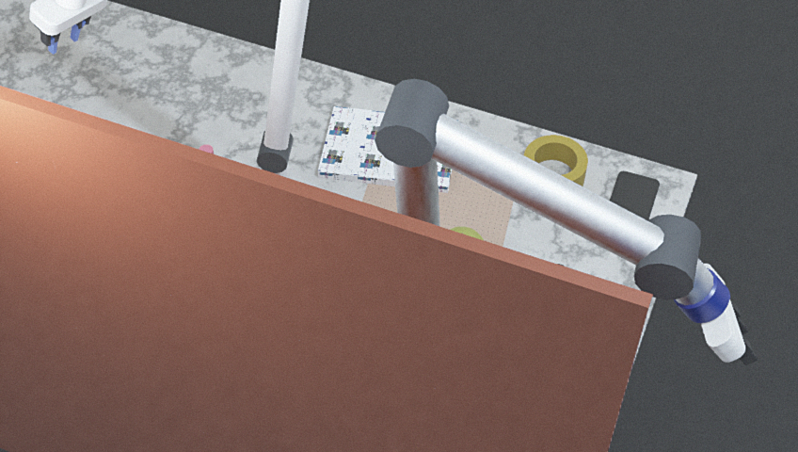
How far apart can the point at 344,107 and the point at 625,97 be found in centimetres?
121.0

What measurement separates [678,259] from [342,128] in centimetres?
89.5

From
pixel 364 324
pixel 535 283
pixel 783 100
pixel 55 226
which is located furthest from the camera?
pixel 783 100

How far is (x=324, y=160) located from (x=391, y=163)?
4.72 inches

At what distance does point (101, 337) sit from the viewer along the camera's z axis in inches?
81.96

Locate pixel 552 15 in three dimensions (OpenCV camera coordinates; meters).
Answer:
(0.428, -0.585, 3.514)

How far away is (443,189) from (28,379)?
33.37 inches

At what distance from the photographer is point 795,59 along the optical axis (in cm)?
341.2

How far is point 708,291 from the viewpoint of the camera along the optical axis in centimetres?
162.7

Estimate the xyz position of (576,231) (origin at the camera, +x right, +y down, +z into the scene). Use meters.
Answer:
(0.223, 0.007, 1.586)

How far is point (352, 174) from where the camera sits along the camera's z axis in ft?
7.35

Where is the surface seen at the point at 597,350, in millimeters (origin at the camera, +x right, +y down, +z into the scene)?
(245, 154, 1559)

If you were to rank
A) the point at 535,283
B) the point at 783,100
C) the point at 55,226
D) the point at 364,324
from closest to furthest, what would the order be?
1. the point at 535,283
2. the point at 364,324
3. the point at 55,226
4. the point at 783,100

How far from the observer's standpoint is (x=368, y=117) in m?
2.33

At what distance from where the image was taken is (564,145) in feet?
7.38

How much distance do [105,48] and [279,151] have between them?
0.60 metres

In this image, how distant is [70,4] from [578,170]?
0.90 meters

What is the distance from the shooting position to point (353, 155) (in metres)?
2.27

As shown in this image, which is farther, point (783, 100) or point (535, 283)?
point (783, 100)

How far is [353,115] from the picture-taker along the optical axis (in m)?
2.33

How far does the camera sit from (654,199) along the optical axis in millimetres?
2224

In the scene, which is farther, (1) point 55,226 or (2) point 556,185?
(1) point 55,226

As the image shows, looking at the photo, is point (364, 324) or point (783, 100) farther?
point (783, 100)
